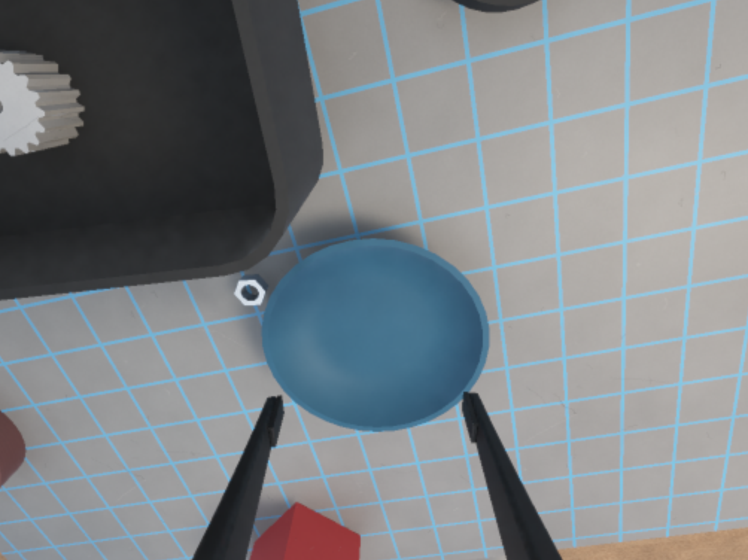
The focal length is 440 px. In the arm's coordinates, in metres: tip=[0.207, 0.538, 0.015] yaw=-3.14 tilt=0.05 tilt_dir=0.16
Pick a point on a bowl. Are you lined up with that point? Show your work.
Bowl: at (376, 335)
Where the gripper would land: (377, 306)
Gap right in the picture ≈ -0.001 m
Gap up in the picture ≈ -0.016 m
Picture right, in the arm's axes = (cos(yaw), sin(yaw)) = (cos(-3.14), sin(-3.14)) = (-1.000, -0.002)
Picture up, in the arm's axes = (-sin(yaw), cos(yaw)) = (0.002, -1.000)
Move = gap right * picture right + gap up * picture up = -0.001 * (-1.000, -0.002) + (-0.016) * (0.002, -1.000) = (0.001, 0.016) m
New position = tip + move = (0.207, 0.538) + (0.001, 0.016) = (0.208, 0.554) m
Length of the move = sqrt(0.001^2 + 0.016^2) = 0.016 m
Lined up (within 0.02 m)? 0.016 < 0.02, so yes
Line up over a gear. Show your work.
Gear: at (12, 100)
Where the gripper would land: (377, 306)
Gap right in the picture ≈ -0.126 m
Gap up in the picture ≈ 0.091 m
Picture right, in the arm's axes = (cos(yaw), sin(yaw)) = (cos(-3.14), sin(-3.14)) = (-1.000, -0.002)
Picture up, in the arm's axes = (-sin(yaw), cos(yaw)) = (0.002, -1.000)
Move = gap right * picture right + gap up * picture up = -0.126 * (-1.000, -0.002) + 0.091 * (0.002, -1.000) = (0.126, -0.091) m
New position = tip + move = (0.207, 0.538) + (0.126, -0.091) = (0.333, 0.447) m
Length of the move = sqrt(0.126^2 + (-0.091)^2) = 0.155 m
Lined up before the move (within 0.02 m)? 0.155 >= 0.02, so no
